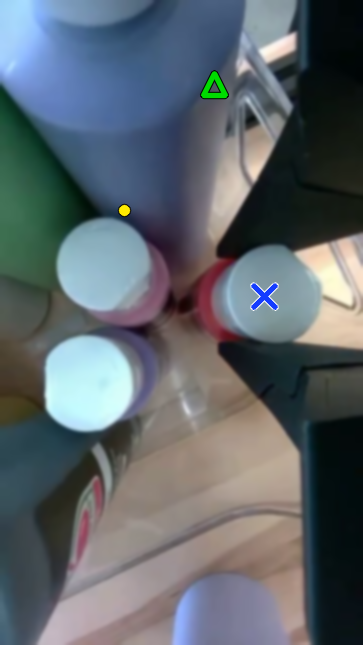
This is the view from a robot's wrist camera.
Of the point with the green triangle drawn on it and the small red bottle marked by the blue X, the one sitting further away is the small red bottle marked by the blue X.
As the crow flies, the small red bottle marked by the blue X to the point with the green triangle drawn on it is 1.9 inches.
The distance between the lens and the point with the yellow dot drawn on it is 3.9 inches.
